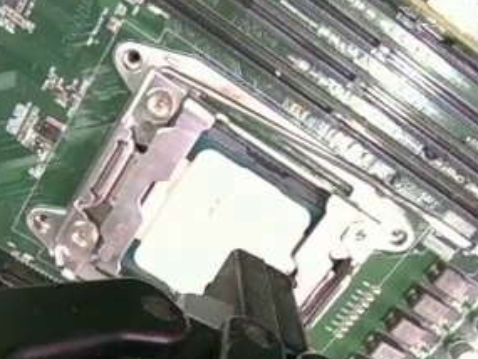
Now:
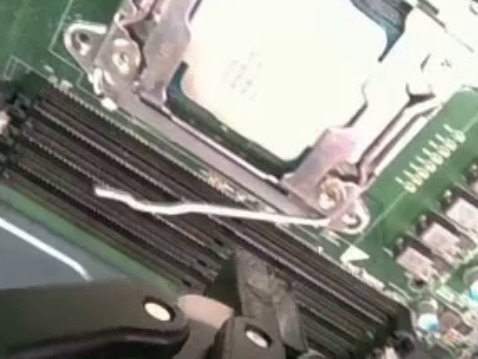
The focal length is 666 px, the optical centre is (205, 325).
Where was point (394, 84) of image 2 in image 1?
[319, 252]
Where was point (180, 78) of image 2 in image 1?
[133, 251]
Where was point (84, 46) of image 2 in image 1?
[45, 225]
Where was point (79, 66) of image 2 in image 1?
[40, 242]
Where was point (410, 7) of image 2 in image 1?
[327, 192]
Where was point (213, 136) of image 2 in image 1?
hidden
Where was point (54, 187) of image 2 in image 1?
hidden
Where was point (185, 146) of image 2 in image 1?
hidden
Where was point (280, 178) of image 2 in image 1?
hidden
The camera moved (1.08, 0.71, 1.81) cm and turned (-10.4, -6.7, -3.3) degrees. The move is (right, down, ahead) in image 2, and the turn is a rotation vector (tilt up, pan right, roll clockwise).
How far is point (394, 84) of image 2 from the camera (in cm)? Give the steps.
In image 1: (319, 252)
Lens distortion: small
Corrected for the turn = (319, 252) rotated by (10.4, 6.7, 3.3) degrees = (415, 131)
Shift in y = 131 - 84 = 47 px
Pixels from centre = 131 - 325 = -194 px
Depth = (focal length · move down - pixels from centre · move ahead) / shift = (666 · 0.71 - (-194) · 1.81) / 47 = (472.86 - (-351.14)) / 47 = 824 / 47 = 17.5 cm
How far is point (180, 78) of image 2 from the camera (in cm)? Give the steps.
In image 1: (133, 251)
Lens distortion: small
Corrected for the turn = (133, 251) rotated by (10.4, 6.7, 3.3) degrees = (218, 123)
Shift in y = 123 - 78 = 45 px
Pixels from centre = 123 - 325 = -202 px
Depth = (focal length · move down - pixels from centre · move ahead) / shift = (666 · 0.71 - (-202) · 1.81) / 45 = (472.86 - (-365.62)) / 45 = 838.48 / 45 = 18.6 cm
